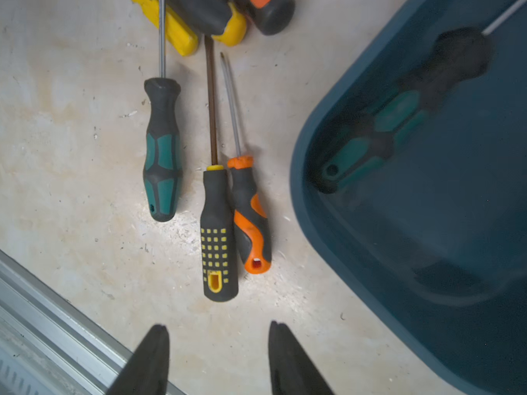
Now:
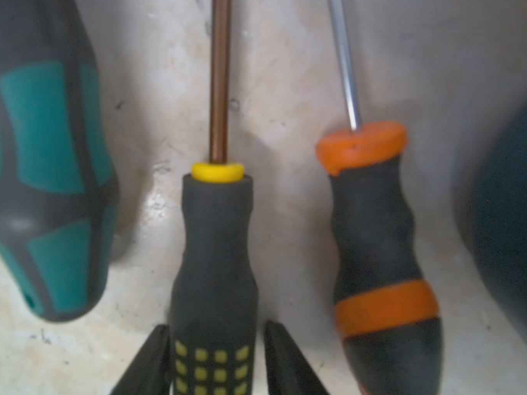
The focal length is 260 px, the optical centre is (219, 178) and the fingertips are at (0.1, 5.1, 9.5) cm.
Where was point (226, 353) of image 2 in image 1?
[217, 230]
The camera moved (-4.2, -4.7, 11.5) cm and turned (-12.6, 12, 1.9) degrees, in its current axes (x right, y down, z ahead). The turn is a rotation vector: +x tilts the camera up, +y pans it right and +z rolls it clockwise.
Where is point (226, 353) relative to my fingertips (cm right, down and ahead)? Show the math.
Match in image 1: (217, 230)
Lens distortion: small
Without the rotation = (217, 230) rotated by (12.6, -12, -1.9) degrees = (163, 173)
Parallax in y = 173 - 353 = -180 px
Pixels from centre = 173 - 178 = -5 px
Depth = (focal length * move down - pixels from centre * move ahead) / parallax = (260 * (-4.7) - (-5) * 11.5) / (-180) = (-1222 - (-57.5)) / (-180) = -1164.5 / (-180) = 6.5 cm
Right of the camera: about 0.2 cm
Down from the camera: about 4.0 cm
From the fingertips = (right, down, depth) - fingertips = (0.2, 4.0, 6.5) - (0.1, 5.1, 9.5) = (0.1, -1.1, -3.0) cm
If I closed now, would that point be between the fingertips? no
